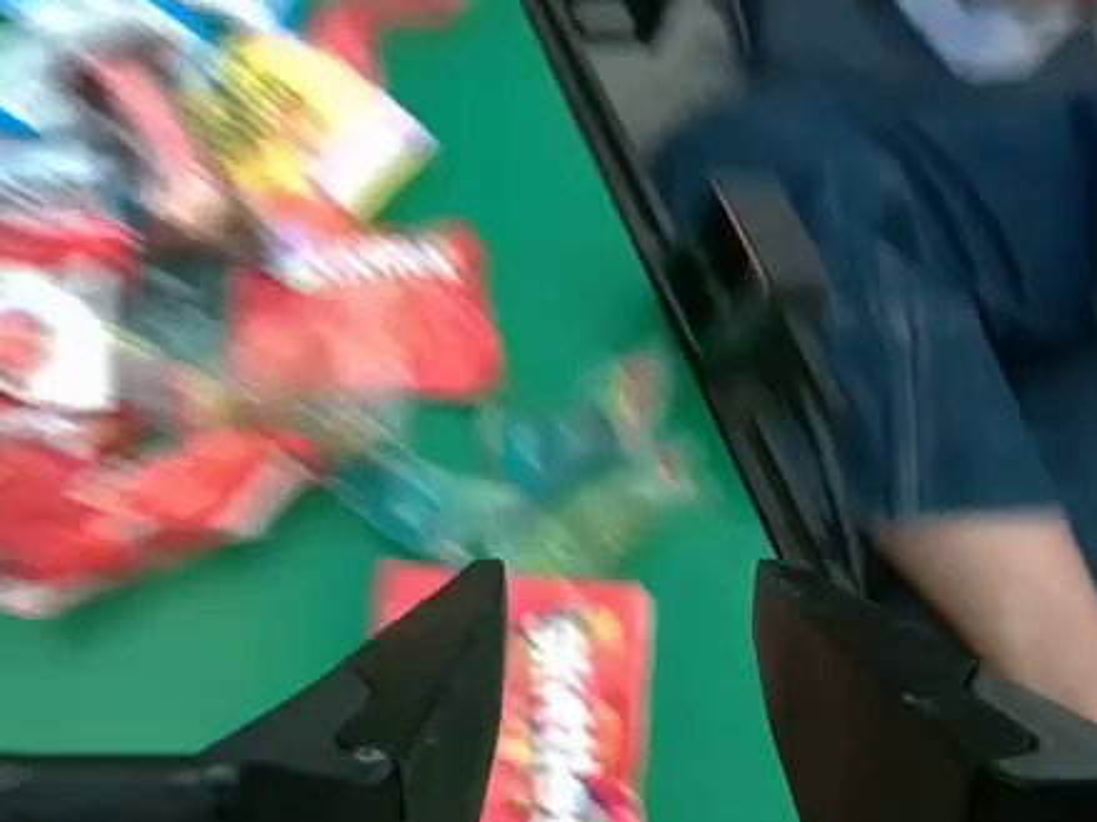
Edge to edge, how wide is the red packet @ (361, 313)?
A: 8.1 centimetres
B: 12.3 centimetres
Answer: A
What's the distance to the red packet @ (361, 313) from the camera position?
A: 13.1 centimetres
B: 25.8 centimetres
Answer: B
